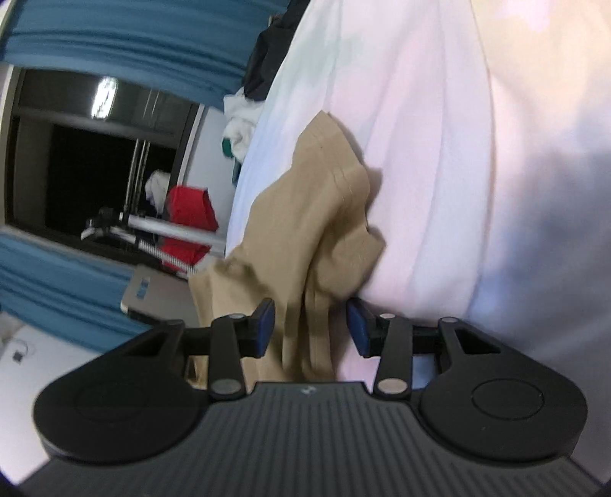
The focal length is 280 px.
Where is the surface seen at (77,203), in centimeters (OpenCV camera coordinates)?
(-164.6, -25.6, 149.0)

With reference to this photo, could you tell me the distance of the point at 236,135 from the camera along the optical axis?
2.904 ft

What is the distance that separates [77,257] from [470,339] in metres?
2.16

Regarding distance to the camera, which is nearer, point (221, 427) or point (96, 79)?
point (221, 427)

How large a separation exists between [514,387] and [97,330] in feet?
7.41

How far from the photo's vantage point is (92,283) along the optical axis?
147.0 cm

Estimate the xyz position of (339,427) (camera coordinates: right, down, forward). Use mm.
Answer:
(6, 37, 47)

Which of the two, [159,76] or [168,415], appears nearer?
[168,415]

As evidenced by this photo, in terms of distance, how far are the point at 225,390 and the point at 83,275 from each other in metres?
2.04

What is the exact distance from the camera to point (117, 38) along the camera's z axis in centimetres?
81.1

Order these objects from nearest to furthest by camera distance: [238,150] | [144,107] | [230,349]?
[230,349], [238,150], [144,107]

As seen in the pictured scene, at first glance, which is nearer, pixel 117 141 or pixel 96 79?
pixel 96 79

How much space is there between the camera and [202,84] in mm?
1055

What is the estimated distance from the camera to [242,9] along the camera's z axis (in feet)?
3.02

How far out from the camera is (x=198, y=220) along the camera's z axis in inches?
42.86

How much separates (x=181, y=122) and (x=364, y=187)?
4.957 feet

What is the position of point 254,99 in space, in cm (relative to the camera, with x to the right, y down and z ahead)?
(-17.9, -44.0, 80.6)

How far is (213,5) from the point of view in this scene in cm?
87.8

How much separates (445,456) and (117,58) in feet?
4.92

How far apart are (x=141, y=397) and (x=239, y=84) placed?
129.6 cm

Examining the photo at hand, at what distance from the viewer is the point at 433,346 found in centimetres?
8.1

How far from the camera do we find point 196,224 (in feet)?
3.59

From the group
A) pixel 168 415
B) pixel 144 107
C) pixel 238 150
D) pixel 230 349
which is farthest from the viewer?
pixel 144 107
